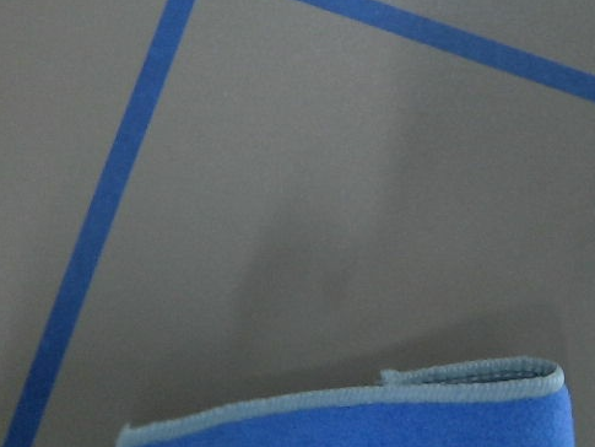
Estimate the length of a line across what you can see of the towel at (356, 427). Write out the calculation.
True span ≈ 14.8 cm
Edge pixels: (142, 427), (572, 427)
Span in the image = 572 - 142 = 430 px
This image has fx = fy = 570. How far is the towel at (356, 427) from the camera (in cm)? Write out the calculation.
Distance = focal length × true span / span in the image = 570 × 14.8 / 430 = 19.6 cm
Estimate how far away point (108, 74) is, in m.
0.215
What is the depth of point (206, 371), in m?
0.212
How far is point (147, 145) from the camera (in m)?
0.214
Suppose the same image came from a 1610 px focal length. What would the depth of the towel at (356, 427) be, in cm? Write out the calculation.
Distance = focal length × true span / span in the image = 1610 × 14.8 / 430 = 55.4 cm
